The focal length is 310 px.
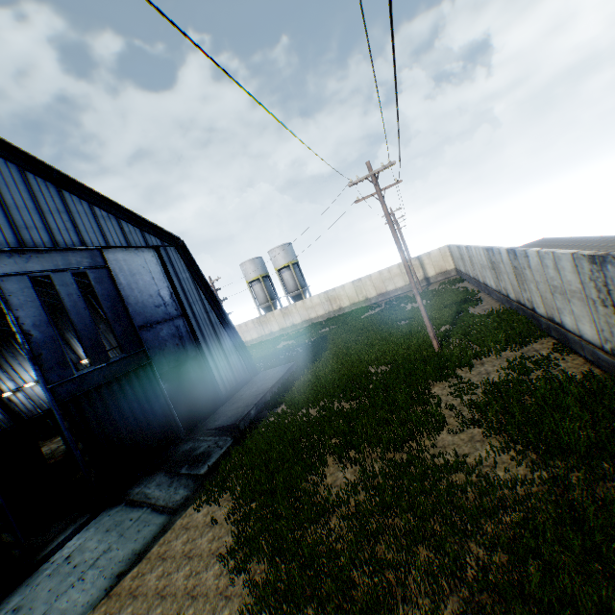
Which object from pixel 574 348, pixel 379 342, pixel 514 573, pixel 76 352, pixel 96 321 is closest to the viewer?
pixel 514 573

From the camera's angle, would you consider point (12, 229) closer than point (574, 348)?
No

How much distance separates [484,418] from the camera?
9.02 metres

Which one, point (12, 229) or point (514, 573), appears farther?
point (12, 229)

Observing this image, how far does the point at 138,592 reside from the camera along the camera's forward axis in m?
7.92

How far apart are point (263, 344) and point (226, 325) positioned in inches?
750

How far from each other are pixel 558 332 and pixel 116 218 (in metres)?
21.3

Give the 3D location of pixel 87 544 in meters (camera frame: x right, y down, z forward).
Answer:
(-7.06, 7.61, 9.88)

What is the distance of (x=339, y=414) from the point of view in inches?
501

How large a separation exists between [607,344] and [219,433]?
15.3m

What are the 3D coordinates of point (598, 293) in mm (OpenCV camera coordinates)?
(7433, -356, 7863)

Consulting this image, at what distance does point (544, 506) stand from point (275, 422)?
35.1ft

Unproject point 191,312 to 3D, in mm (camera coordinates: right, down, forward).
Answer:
(-7431, 339, 19734)

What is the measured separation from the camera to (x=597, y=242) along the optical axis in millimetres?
24953

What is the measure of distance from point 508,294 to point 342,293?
81.4 ft

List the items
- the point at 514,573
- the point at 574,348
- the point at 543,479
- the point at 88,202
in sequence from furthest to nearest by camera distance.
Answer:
the point at 88,202 → the point at 574,348 → the point at 543,479 → the point at 514,573

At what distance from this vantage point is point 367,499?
24.6 feet

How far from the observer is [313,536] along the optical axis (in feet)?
23.9

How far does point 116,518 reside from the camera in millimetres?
10812

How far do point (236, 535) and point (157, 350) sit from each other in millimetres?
11100

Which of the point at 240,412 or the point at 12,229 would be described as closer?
the point at 12,229

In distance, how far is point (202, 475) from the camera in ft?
40.7

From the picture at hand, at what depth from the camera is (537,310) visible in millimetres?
12891
